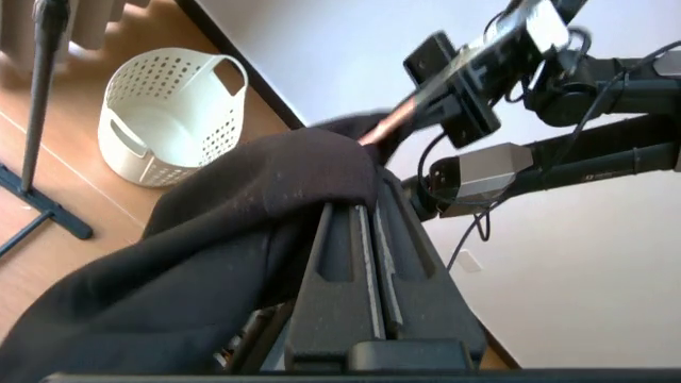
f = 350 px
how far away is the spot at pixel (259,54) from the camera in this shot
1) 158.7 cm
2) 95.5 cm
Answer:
1)
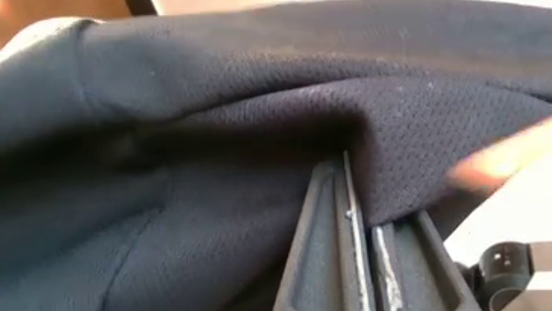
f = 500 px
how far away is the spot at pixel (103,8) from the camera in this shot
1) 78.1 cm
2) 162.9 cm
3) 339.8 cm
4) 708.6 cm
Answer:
2)
